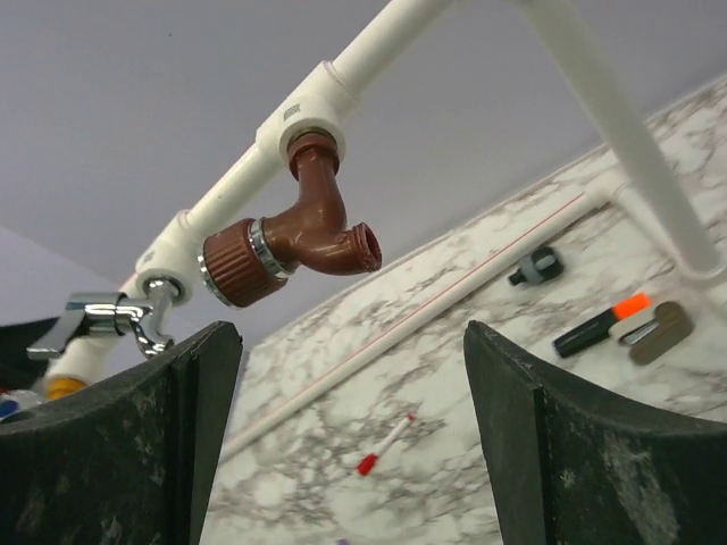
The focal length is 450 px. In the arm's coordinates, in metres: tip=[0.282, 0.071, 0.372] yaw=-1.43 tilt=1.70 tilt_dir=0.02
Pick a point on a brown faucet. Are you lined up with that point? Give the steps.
Brown faucet: pixel (251, 258)
Where the gripper would land if it went straight down: below the image
Offset right in the image ≈ -0.035 m
Offset up in the image ≈ 0.049 m
Image right, in the arm's axes = (cos(yaw), sin(yaw)) = (cos(-1.43), sin(-1.43)) = (0.140, -0.990)
Image up, in the arm's axes = (-sin(yaw), cos(yaw)) = (0.990, 0.140)
Move = offset right · image right + offset up · image up = -0.035 · (0.140, -0.990) + 0.049 · (0.990, 0.140) = (0.044, 0.042) m
New position = tip + move = (0.282, 0.071) + (0.044, 0.042) = (0.326, 0.113) m
Length of the move = √(0.044² + 0.042²) = 0.061 m
Lined up (within 0.02 m)? 0.061 ≥ 0.02, so no
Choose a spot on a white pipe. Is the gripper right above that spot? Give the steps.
White pipe: pixel (566, 36)
Where the gripper would land if it went straight down: below the image
Offset right in the image ≈ 0.123 m
Offset up in the image ≈ 0.172 m
Image right, in the arm's axes = (cos(yaw), sin(yaw)) = (cos(-1.43), sin(-1.43)) = (0.140, -0.990)
Image up, in the arm's axes = (-sin(yaw), cos(yaw)) = (0.990, 0.140)
Move = offset right · image right + offset up · image up = 0.123 · (0.140, -0.990) + 0.172 · (0.990, 0.140) = (0.188, -0.098) m
New position = tip + move = (0.282, 0.071) + (0.188, -0.098) = (0.470, -0.027) m
Length of the move = √(0.188² + (-0.098)²) = 0.212 m
Lined up (within 0.02 m)? 0.212 ≥ 0.02, so no
